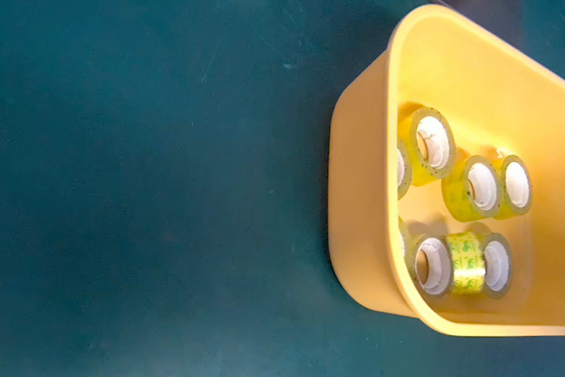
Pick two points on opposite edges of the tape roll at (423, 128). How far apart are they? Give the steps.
Real size ≈ 4.5 cm
Edge pixels: (418, 109), (437, 179)
Apparent size = √((437 − 418)² + (179 − 109)²) = 73 px
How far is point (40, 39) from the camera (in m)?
0.154
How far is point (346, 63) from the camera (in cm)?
23.5
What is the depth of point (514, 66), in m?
0.224
